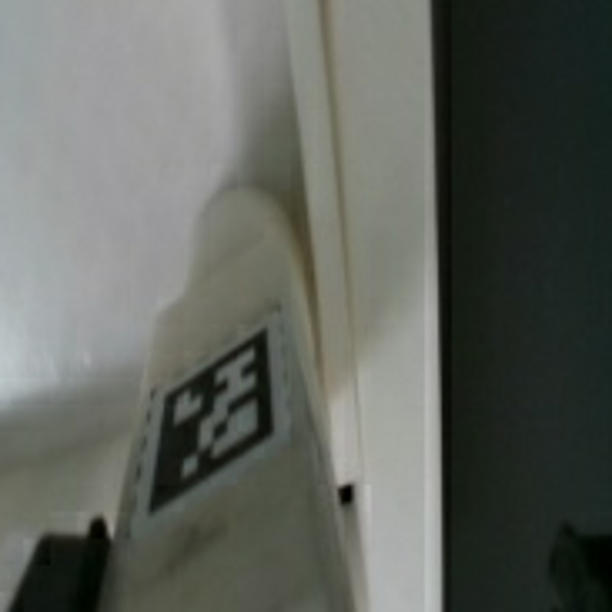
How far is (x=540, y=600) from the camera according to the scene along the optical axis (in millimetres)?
192

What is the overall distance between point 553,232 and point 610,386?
4.0 centimetres

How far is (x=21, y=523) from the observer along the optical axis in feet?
0.419

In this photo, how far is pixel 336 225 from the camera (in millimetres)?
119

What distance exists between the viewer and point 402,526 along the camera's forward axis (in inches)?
5.50

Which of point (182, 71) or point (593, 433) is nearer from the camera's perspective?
point (182, 71)

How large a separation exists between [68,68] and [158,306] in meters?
0.041

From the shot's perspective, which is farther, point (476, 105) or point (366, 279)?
point (476, 105)

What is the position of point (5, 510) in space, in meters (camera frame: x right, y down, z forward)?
(-0.077, 0.029, 0.135)

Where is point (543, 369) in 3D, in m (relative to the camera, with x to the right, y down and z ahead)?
(0.075, 0.011, 0.169)

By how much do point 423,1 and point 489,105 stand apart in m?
0.047

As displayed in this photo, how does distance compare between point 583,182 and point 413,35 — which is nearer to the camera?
point 413,35

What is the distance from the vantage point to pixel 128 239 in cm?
14.1

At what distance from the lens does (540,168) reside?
5.99 inches

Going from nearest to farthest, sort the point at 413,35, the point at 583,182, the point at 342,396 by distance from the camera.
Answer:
the point at 413,35
the point at 342,396
the point at 583,182

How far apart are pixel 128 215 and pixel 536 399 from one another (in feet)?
0.422

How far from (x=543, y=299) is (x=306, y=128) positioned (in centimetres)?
8.9

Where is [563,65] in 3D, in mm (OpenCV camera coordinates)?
(70, -37, 146)

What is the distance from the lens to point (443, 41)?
5.52 inches

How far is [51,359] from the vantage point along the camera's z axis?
0.482 ft

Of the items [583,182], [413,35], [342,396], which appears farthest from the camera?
[583,182]

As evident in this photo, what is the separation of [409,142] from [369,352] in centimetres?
3.0

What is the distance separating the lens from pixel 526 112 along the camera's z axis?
5.82 inches
